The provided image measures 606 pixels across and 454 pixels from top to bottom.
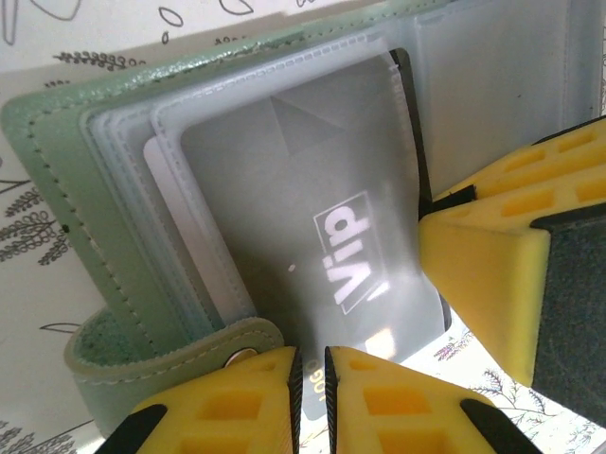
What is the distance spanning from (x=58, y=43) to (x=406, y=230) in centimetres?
8.6

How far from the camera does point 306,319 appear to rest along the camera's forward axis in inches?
3.65

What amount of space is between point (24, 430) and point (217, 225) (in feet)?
0.203

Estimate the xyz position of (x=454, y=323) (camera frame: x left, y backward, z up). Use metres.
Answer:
(-0.053, -0.133, -0.035)

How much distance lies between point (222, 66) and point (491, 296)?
0.071 m

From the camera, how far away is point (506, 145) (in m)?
0.111

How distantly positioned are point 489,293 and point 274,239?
1.84 inches

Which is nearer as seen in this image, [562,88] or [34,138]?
[34,138]

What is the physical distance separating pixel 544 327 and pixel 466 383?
93 millimetres

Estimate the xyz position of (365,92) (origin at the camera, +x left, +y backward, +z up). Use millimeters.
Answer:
(-14, -84, 31)

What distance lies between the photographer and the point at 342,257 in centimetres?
9.3

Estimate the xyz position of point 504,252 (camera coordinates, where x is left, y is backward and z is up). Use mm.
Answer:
(-36, -67, -4)

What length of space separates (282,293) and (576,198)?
0.062 m

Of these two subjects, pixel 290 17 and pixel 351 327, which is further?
pixel 351 327

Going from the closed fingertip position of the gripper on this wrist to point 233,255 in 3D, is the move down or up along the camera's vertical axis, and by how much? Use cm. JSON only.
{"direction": "up", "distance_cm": 2.8}

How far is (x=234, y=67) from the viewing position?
0.074 metres

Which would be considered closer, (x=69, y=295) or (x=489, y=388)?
(x=69, y=295)

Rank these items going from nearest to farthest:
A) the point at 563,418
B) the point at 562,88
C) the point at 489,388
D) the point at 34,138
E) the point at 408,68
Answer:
the point at 34,138 → the point at 408,68 → the point at 562,88 → the point at 489,388 → the point at 563,418

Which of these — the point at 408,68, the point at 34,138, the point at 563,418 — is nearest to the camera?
the point at 34,138

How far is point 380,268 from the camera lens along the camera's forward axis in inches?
3.89

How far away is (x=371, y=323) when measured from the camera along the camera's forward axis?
103 mm

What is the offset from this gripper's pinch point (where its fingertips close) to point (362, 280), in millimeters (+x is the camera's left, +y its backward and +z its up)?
(-13, -4, 20)

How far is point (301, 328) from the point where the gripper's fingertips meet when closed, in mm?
9

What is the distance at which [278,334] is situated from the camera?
3.43 inches

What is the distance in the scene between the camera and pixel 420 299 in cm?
11.0

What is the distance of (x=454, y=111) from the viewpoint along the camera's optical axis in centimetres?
9.7

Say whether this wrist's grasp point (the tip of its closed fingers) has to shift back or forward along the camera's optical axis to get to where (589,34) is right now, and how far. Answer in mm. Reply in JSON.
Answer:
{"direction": "forward", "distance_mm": 24}
